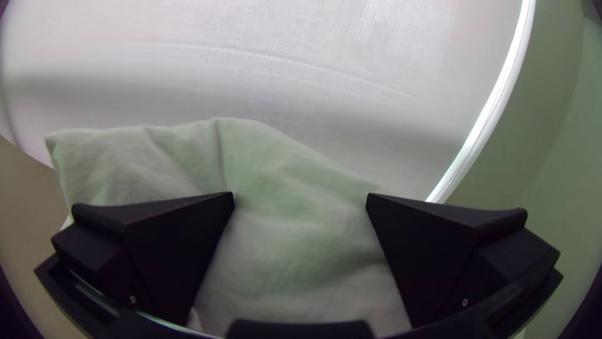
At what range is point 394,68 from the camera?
275 mm

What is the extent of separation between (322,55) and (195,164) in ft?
0.707

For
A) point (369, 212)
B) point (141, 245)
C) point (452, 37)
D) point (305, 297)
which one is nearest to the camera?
point (141, 245)

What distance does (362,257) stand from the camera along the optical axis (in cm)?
8.6

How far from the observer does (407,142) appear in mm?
360

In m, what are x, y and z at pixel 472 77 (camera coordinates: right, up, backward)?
(0.312, 0.121, -0.287)

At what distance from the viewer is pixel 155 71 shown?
9.78 inches

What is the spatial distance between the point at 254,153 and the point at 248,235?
0.048 meters

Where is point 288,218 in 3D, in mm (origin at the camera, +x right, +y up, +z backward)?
(-6, -36, -100)

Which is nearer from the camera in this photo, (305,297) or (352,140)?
(305,297)

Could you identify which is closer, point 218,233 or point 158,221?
point 158,221

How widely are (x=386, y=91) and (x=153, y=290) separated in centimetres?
33.2

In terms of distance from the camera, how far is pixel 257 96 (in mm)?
293

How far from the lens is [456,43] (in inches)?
9.83

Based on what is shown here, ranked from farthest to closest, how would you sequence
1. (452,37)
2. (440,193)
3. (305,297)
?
(440,193)
(452,37)
(305,297)

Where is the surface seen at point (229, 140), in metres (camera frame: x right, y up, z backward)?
(-0.045, 0.002, -0.129)

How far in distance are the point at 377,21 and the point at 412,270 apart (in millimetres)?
276

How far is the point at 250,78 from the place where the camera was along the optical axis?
0.906 feet

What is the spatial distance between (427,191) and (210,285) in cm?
54.7

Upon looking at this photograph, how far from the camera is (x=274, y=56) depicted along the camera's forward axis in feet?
0.858

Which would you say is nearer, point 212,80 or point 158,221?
point 158,221

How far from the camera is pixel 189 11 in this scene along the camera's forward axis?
0.212 meters

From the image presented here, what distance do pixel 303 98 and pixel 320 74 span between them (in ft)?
0.140
